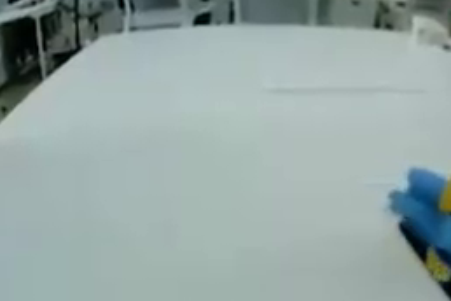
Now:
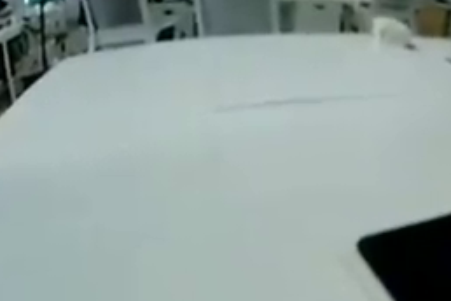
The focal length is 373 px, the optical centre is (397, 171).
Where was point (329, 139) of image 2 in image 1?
[369, 127]
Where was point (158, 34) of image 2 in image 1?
[194, 19]
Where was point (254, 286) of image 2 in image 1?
[295, 256]
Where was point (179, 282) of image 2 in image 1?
[220, 248]
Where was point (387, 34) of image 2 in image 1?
[425, 33]
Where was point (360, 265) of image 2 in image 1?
[398, 244]
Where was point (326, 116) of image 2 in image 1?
[365, 106]
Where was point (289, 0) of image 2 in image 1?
out of view
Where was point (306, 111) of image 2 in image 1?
[346, 100]
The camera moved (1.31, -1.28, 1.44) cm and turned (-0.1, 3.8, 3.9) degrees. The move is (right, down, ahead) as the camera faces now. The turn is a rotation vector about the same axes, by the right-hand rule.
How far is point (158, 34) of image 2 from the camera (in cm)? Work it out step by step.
Match in image 1: (194, 19)
Lens distortion: too large to triangulate
Depth ≈ 163.4 cm
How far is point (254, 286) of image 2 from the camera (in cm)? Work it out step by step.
Match in image 1: (295, 256)
Lens distortion: too large to triangulate
Depth ≈ 23.0 cm
